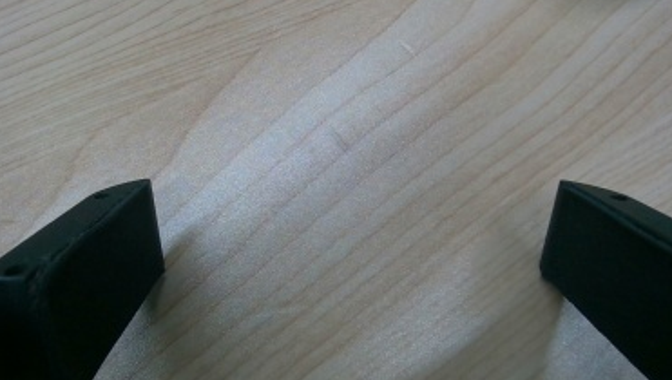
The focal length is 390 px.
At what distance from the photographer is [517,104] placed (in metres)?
0.118

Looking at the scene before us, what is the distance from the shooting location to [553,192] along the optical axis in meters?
0.106

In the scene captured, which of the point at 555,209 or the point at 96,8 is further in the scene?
the point at 96,8

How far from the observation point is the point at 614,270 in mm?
69

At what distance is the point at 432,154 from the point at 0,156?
11.9 cm

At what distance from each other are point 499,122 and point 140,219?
9.7 cm

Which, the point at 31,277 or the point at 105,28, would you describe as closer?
the point at 31,277

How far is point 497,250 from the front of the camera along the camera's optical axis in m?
0.099

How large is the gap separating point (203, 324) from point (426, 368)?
0.051 m

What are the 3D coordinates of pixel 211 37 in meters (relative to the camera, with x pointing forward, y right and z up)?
(0.125, -0.040, 0.049)

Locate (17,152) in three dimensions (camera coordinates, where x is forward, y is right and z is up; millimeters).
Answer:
(104, -88, 10)

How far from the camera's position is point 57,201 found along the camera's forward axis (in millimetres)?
99

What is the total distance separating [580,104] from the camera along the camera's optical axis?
119 millimetres

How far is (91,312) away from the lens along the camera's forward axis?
0.062 meters

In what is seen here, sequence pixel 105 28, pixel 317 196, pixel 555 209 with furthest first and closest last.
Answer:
1. pixel 105 28
2. pixel 317 196
3. pixel 555 209

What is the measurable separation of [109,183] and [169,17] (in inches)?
2.42

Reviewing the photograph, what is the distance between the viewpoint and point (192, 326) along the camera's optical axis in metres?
0.088

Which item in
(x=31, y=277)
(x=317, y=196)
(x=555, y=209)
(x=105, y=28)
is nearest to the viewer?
(x=31, y=277)

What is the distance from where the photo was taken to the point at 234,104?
11.4cm

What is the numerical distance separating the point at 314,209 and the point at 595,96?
91 millimetres

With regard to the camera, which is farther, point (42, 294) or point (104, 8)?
point (104, 8)

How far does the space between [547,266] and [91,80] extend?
0.447ft

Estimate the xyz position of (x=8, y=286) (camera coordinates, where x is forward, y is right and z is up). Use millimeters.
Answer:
(50, -44, -13)
